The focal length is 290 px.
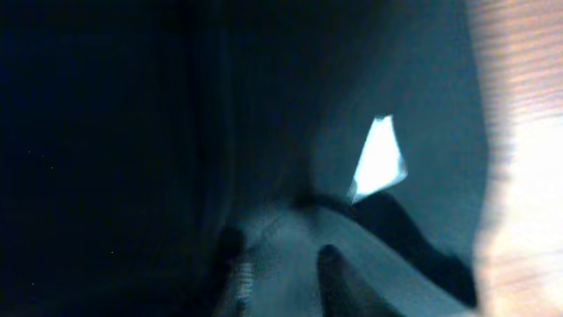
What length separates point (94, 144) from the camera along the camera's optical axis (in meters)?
0.123

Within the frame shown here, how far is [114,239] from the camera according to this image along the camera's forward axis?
5.56 inches

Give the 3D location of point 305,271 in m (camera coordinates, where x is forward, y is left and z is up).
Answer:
(0.167, -0.013, -0.066)

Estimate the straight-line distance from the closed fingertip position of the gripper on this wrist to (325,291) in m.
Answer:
0.019

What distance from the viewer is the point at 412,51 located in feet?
0.401

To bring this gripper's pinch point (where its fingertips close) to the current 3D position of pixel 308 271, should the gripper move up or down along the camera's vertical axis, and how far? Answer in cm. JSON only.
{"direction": "down", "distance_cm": 3.2}

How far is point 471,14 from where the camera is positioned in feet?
0.388

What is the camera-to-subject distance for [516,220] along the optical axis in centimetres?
17.6

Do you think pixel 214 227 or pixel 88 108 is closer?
pixel 88 108

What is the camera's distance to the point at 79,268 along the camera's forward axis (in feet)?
0.474

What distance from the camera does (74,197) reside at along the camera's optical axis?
0.130 metres

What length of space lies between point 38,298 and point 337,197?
0.537 ft

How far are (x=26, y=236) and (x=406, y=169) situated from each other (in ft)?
0.621

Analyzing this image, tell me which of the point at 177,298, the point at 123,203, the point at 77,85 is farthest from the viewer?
the point at 177,298

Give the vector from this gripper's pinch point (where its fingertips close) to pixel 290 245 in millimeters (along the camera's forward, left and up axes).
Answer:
(62, -5, -14)

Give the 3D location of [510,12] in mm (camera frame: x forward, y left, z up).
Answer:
(120, -97, 62)

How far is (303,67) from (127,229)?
11.4 centimetres

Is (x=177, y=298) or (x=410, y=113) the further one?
(x=177, y=298)

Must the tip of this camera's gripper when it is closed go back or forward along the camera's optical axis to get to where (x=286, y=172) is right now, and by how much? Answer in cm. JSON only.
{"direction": "forward", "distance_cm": 4.4}

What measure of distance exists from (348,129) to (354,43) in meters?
0.038

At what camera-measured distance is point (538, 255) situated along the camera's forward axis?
194mm

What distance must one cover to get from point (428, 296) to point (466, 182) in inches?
3.57

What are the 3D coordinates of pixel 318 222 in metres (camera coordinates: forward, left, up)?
(0.154, -0.019, -0.034)

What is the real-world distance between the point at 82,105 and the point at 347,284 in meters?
0.121

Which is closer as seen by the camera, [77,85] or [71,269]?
[77,85]

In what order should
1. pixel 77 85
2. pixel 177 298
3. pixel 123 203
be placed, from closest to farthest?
pixel 77 85 → pixel 123 203 → pixel 177 298

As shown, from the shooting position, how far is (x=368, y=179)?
0.487ft
